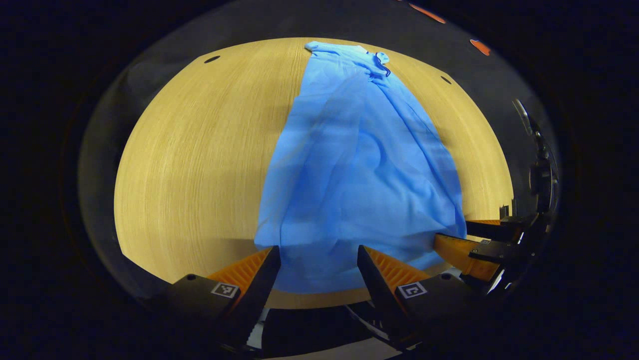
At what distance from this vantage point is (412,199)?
16.0 cm

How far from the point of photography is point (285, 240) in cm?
13.7

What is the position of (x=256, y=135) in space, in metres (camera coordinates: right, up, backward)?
(-0.070, 0.060, -0.161)

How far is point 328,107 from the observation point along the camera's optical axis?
0.18m

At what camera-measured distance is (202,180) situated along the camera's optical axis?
0.14 m

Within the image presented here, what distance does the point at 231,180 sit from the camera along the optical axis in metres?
0.15

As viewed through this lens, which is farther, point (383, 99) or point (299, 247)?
point (383, 99)

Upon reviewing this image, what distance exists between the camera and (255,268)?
0.10m

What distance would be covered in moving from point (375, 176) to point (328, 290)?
148mm

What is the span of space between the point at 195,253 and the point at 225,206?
0.08 meters

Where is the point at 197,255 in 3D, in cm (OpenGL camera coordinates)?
(-13.5, -9.0, -12.1)

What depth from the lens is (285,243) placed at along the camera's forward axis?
136 mm

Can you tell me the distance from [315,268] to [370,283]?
59 mm

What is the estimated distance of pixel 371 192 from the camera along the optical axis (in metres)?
0.16

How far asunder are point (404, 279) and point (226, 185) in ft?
0.59

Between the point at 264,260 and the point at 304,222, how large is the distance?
0.05 m

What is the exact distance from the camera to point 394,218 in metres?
0.15

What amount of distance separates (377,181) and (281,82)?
0.21 m

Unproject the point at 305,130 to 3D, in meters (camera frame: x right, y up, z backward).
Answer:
(-0.015, 0.066, -0.167)

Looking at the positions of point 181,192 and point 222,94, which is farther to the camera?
point 222,94
